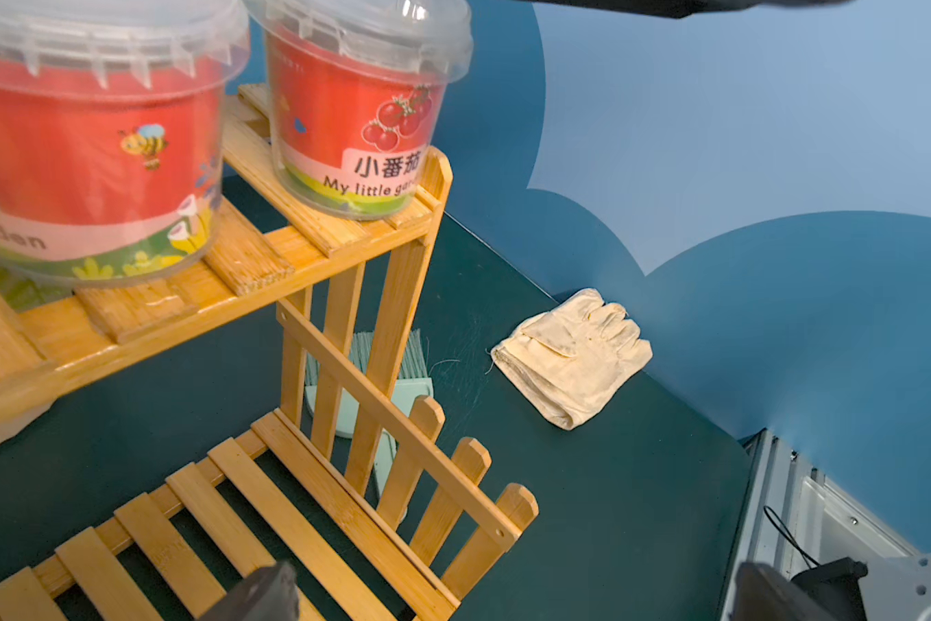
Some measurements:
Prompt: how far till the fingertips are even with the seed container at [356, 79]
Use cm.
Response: 8.7

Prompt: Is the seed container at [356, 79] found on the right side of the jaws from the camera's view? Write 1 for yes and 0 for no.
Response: 0

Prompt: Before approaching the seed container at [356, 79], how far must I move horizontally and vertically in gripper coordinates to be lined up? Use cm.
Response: left by 4.6 and up by 8.4

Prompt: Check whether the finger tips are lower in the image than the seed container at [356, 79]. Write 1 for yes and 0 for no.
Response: 1

